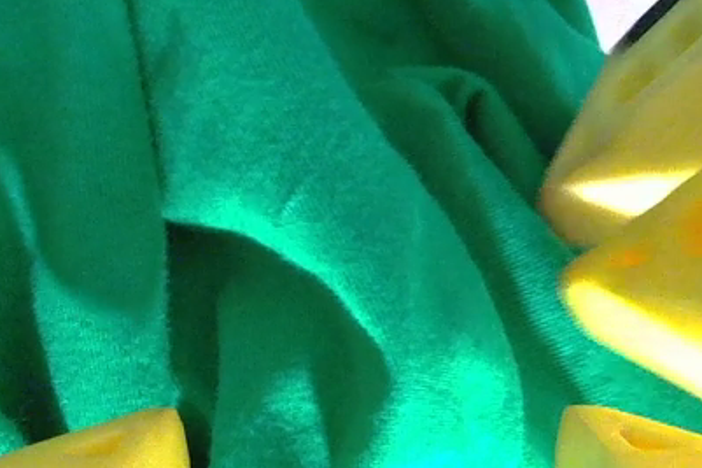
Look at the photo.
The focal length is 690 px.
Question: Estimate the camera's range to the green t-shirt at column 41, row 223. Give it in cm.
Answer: roughly 11.7 centimetres

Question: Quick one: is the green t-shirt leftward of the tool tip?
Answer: yes

